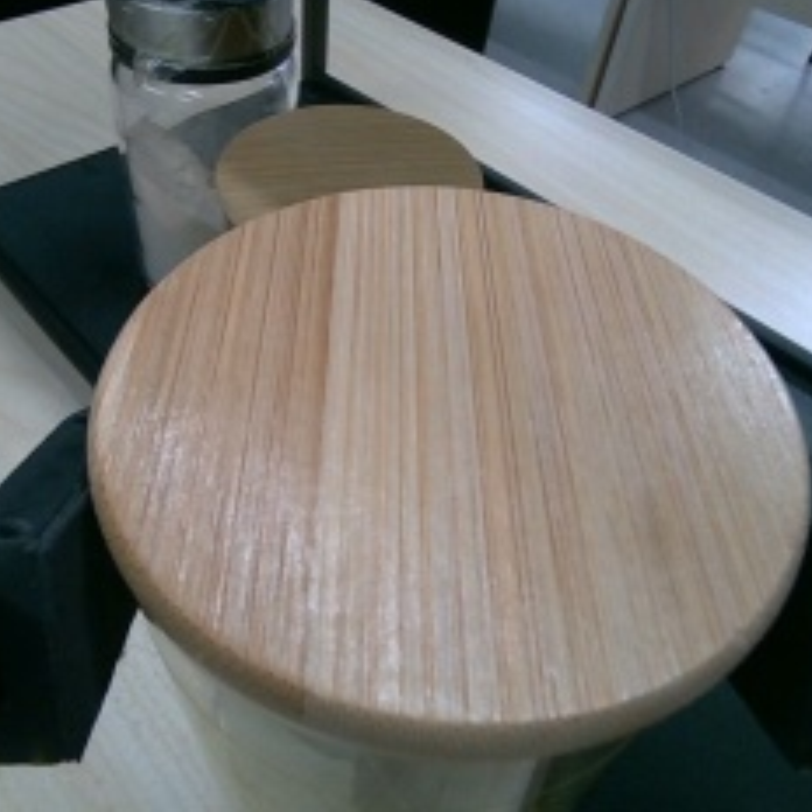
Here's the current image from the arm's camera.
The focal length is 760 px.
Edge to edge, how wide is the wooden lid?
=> 6.7 cm
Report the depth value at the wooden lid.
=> I'd estimate 7.2 cm.
